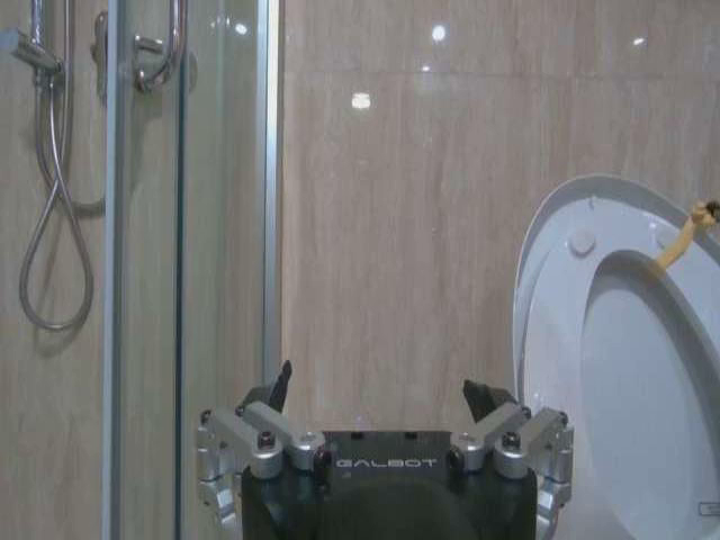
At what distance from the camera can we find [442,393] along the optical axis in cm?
75.2

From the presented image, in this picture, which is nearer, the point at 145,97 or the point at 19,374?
the point at 145,97

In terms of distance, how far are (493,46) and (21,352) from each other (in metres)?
1.12

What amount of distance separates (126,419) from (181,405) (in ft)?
0.22

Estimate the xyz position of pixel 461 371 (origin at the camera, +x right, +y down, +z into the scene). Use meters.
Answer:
(0.209, 0.153, 0.761)

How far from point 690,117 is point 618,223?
45.4 centimetres

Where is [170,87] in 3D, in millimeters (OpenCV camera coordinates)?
(-215, -158, 409)

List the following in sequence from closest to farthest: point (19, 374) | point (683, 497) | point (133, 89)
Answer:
point (133, 89)
point (683, 497)
point (19, 374)

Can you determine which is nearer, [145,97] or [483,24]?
[145,97]

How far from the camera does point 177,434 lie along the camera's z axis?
394mm

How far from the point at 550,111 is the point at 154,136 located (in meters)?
0.79

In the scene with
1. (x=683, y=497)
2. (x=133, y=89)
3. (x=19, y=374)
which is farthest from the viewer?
(x=19, y=374)

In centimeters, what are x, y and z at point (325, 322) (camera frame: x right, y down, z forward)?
(-7.6, 7.5, 76.2)

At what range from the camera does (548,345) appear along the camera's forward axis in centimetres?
49.4

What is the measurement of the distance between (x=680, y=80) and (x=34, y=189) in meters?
1.42

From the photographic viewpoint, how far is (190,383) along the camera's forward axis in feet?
1.39

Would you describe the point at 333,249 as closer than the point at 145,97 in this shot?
No

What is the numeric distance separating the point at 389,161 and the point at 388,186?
42 millimetres

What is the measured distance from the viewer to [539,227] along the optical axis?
0.57m

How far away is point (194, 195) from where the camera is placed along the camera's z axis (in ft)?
1.41

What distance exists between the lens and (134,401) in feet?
1.11

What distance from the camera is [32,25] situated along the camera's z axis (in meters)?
0.74

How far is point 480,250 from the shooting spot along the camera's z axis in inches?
30.88
